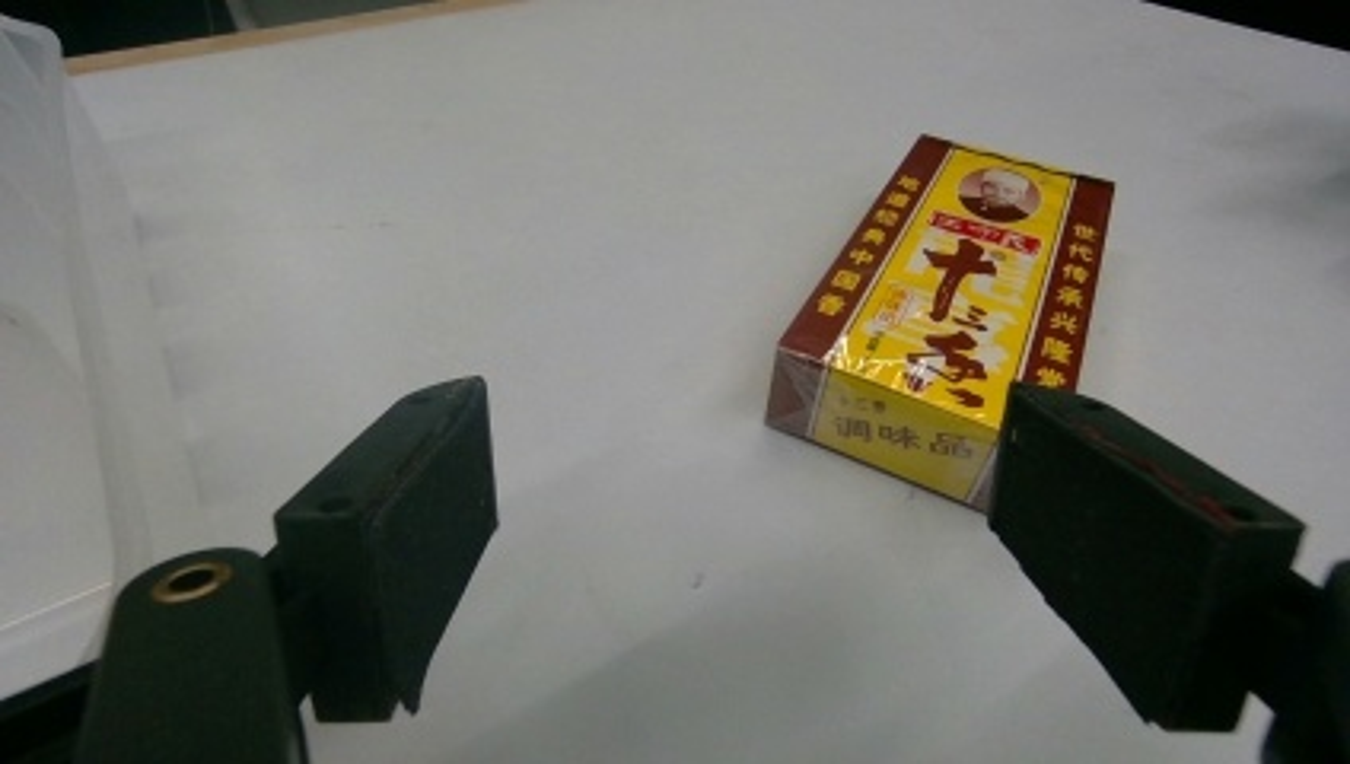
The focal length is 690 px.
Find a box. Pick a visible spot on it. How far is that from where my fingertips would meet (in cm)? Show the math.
Where the fingertips would meet: at (734, 428), depth ≈ 11.4 cm
Box: at (944, 313), depth ≈ 15.3 cm
Forward = object depth − fingertip depth = 15.3 − 11.4 = 3.9 cm
Right of the fingertips ≈ 5.0 cm
Down from the fingertips ≈ -2.3 cm
Straight-line distance = √(forward² + right² + down²) = √(3.9² + 5.0² + (-2.3)²) = 6.7 cm
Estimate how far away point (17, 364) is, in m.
0.135
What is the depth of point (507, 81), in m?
0.300
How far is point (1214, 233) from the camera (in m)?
0.228
